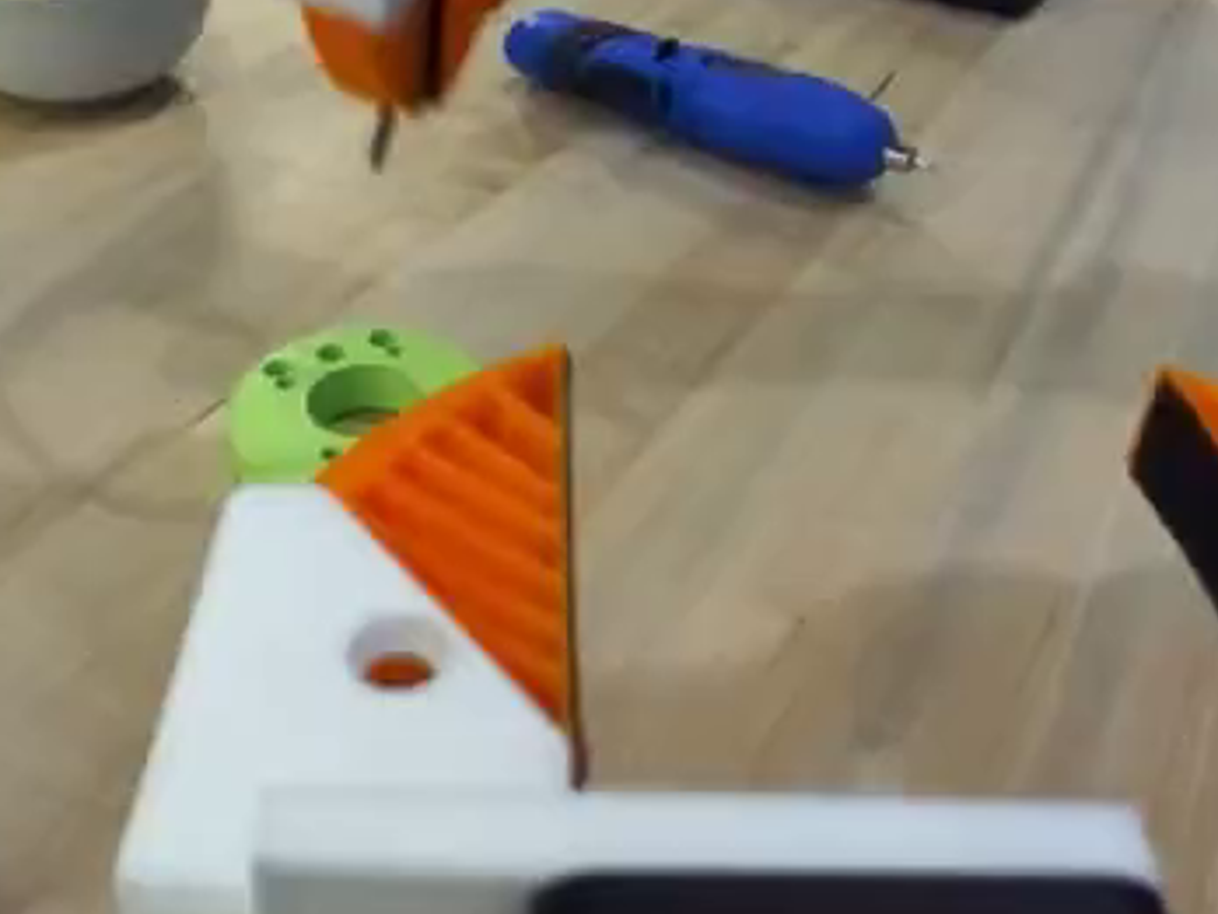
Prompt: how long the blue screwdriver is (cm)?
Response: 21.6 cm

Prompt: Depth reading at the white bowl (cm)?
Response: 57.1 cm

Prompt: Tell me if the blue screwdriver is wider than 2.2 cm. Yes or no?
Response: yes

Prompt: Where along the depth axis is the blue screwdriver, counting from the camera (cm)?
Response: 57.0 cm

